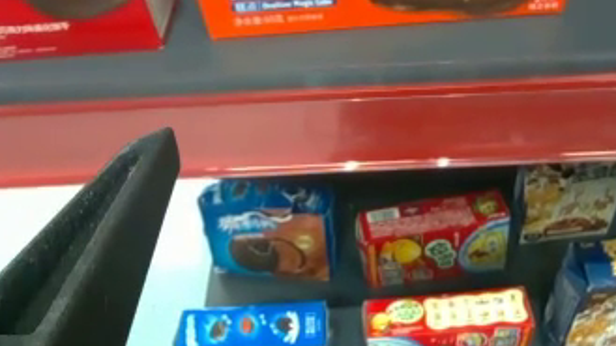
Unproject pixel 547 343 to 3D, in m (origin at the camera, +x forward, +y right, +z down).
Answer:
(0.513, 0.210, 0.149)

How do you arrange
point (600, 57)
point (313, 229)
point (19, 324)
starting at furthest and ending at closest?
point (313, 229), point (600, 57), point (19, 324)

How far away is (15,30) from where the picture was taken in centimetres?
28.1

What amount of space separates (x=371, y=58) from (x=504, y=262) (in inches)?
14.55

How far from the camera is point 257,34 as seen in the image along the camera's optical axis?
0.916 ft

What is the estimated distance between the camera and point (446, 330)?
477mm

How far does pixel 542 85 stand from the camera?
24.6 centimetres

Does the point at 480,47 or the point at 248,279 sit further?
the point at 248,279

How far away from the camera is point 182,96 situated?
272 mm

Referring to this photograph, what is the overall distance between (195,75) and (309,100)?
5.1 cm

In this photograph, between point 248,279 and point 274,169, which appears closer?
point 274,169

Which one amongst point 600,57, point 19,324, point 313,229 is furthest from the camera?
point 313,229

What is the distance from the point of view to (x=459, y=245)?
54.9cm

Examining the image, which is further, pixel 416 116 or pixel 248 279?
pixel 248 279

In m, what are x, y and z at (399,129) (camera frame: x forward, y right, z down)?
(0.264, 0.040, -0.019)

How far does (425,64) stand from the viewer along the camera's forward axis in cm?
25.4

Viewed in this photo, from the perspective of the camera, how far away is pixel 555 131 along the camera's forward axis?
10.11 inches

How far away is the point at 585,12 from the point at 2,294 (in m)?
0.26

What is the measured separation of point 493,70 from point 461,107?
0.79 inches

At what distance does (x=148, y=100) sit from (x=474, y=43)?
14.3cm

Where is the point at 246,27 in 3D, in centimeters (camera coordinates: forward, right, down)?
(27.7, -2.6, -6.4)

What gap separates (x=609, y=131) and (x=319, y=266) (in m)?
0.38

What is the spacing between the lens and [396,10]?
266 millimetres
